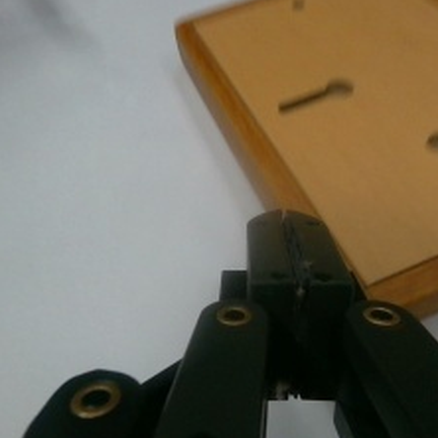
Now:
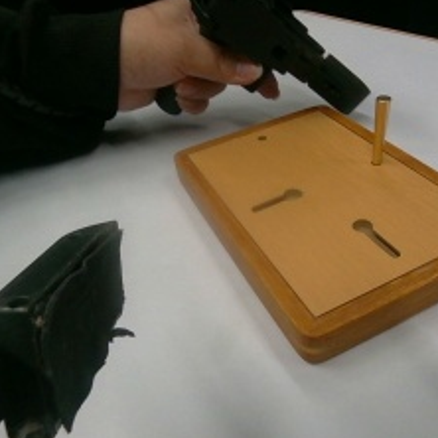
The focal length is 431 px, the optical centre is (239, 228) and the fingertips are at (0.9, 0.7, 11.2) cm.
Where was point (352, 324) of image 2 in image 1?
[424, 298]
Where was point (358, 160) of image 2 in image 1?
out of view
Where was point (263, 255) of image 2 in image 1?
[292, 179]
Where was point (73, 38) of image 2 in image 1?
out of view
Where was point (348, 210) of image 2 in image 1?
[420, 117]
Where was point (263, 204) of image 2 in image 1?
[295, 101]
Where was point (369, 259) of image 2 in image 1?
out of view
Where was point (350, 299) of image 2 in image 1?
[421, 259]
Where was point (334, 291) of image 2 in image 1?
[397, 244]
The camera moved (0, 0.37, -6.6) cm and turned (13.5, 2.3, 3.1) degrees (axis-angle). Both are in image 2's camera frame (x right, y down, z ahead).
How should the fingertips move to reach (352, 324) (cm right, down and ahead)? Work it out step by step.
Match in image 1: (424, 298)
Lens distortion: small
With the camera's turn undone = (424, 298) rotated by (-13.5, -2.3, -3.1) degrees = (422, 396)
Shift in y = 396 - 324 = 72 px
Pixels from centre = 396 - 228 = 168 px
Depth = (focal length * move down - pixels from centre * move ahead) / shift = (431 * 0.37 - 168 * (-6.6)) / 72 = (159.47 - (-1108.8)) / 72 = 1268.27 / 72 = 17.6 cm
Right of the camera = (x - centre x) * depth / focal length = (352 - 239) * 17.6 / 431 = 4.6 cm
Down from the camera = (y - centre y) * depth / focal length = (324 - 228) * 17.6 / 431 = 3.9 cm
From the fingertips = (right, down, depth) - fingertips = (4.6, 3.9, 17.6) - (0.9, 0.7, 11.2) = (3.7, 3.2, 6.4) cm
Between the fingers? no
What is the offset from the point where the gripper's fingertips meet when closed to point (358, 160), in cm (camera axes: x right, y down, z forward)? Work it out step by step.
Match in image 1: out of view, so can't triangulate
Depth ~ 26.0 cm
Right of the camera = (x - centre x) * depth / focal length = (358 - 239) * 26.0 / 431 = 7.2 cm
Down from the camera = (y - centre y) * depth / focal length = (160 - 228) * 26.0 / 431 = -4.1 cm
From the fingertips = (right, down, depth) - fingertips = (7.2, -4.1, 26.0) - (0.9, 0.7, 11.2) = (6.3, -4.8, 14.8) cm
Between the fingers? no
